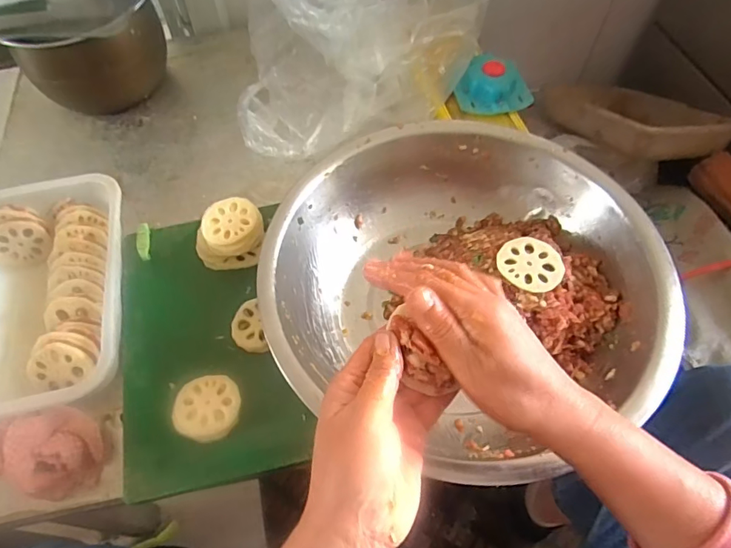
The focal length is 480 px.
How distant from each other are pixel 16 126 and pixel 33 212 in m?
0.25

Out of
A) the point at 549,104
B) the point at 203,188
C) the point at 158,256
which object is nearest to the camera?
the point at 158,256

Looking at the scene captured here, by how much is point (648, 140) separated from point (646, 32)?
379 mm

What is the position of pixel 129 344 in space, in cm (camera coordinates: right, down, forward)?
(-26.2, 7.8, 51.1)

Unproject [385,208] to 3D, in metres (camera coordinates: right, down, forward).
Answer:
(0.023, -0.079, 0.583)

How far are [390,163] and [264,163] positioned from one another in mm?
199

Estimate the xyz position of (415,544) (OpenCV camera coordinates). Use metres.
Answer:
(0.081, 0.445, 0.776)

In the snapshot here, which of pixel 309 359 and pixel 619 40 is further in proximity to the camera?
pixel 619 40

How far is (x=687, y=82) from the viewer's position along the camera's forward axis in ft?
3.23

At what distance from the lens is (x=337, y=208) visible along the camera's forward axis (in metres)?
0.55

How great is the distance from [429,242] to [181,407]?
1.083 feet

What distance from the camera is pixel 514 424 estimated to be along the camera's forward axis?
0.30 m

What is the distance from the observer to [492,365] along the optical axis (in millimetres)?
293

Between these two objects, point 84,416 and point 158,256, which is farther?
point 158,256

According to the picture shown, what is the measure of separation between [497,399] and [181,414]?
324 mm

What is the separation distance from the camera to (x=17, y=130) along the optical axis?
718 mm

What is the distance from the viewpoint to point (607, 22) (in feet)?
3.37

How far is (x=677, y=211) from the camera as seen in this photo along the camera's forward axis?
2.901 feet

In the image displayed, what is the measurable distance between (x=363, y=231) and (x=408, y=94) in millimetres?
237

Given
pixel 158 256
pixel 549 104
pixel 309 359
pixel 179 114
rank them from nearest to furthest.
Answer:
pixel 309 359 < pixel 158 256 < pixel 179 114 < pixel 549 104

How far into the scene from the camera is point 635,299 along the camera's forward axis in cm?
46.5

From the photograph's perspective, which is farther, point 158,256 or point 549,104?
point 549,104

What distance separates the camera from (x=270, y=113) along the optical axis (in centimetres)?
70.5
